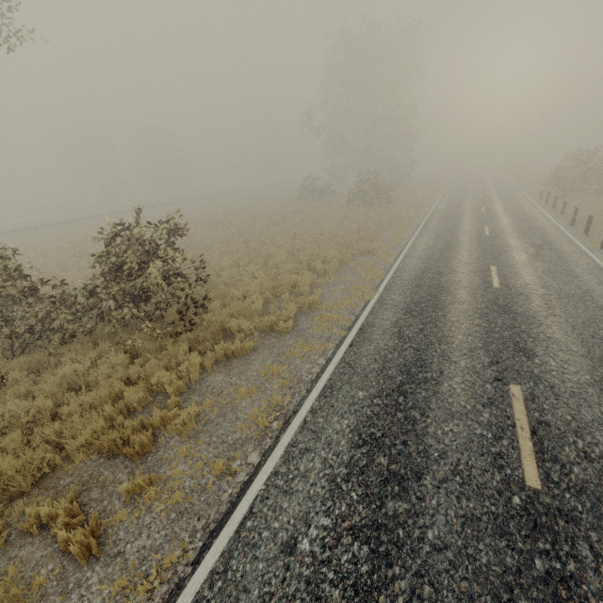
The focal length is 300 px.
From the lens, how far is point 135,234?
27.6ft

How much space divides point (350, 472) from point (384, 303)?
611 cm

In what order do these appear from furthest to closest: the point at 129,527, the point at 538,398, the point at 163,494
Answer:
the point at 538,398, the point at 163,494, the point at 129,527

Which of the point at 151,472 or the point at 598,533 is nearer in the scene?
the point at 598,533

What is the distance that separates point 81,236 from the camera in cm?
2580

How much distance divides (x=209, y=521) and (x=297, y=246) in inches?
546

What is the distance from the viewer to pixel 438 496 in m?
4.15

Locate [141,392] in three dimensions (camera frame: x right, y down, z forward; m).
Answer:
(-3.52, 2.00, 6.64)

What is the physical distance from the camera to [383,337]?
7.95m

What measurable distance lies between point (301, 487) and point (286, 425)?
1315 mm

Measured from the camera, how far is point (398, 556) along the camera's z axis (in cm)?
357

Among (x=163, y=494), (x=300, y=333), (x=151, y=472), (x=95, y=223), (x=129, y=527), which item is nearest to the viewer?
(x=129, y=527)

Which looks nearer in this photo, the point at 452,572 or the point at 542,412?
the point at 452,572

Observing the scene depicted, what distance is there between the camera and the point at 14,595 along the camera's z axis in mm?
3471

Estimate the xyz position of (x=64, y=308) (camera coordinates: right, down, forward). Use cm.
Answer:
(-654, 20, 832)

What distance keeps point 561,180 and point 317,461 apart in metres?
30.6

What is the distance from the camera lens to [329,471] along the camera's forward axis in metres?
4.66

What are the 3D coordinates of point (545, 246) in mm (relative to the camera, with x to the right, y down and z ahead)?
(11019, -2494, 13641)

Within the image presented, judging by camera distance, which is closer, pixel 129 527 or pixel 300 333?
pixel 129 527

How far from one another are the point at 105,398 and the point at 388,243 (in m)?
14.9

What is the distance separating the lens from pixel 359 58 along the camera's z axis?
3275cm

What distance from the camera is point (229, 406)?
6.42 m
